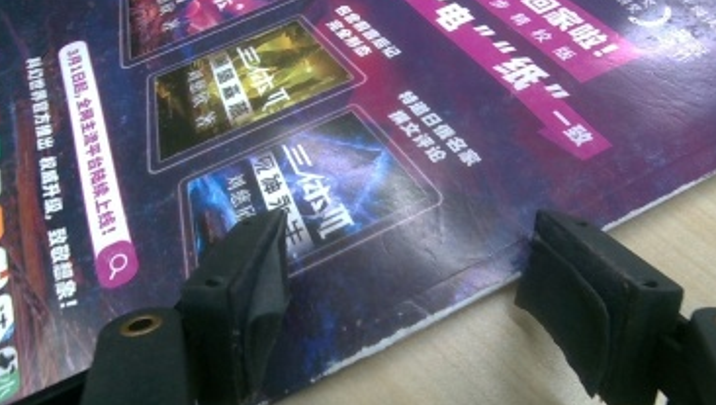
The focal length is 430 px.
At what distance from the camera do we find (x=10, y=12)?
16.8cm

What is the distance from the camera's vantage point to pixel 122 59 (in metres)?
0.151

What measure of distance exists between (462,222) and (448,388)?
0.040 meters

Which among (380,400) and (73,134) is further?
(73,134)

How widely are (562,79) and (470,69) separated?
0.087 ft

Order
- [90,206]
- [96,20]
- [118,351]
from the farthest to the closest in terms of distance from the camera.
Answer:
[96,20] > [90,206] > [118,351]

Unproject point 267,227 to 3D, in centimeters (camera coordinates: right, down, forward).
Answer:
(-1.8, 0.5, 8.4)

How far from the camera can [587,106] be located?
115 mm

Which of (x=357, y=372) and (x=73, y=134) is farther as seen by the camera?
(x=73, y=134)

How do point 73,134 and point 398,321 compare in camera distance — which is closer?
point 398,321

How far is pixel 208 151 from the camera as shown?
11.6 centimetres

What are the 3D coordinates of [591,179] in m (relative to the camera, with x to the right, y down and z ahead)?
(0.057, -0.006, 0.101)

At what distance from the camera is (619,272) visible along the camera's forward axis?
0.214ft

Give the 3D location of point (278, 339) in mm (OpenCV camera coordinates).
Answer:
(-17, 30, 92)

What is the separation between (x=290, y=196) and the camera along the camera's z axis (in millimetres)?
105

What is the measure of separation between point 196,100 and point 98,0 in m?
0.080

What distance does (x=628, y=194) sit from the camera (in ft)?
0.336

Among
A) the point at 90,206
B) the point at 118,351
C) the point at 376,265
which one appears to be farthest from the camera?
the point at 90,206

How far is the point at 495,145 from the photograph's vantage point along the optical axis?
4.31 inches

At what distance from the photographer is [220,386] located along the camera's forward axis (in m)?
0.066

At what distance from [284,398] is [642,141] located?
10.9cm

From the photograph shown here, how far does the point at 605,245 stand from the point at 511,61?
7.6cm

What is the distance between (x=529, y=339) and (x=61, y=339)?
110 millimetres
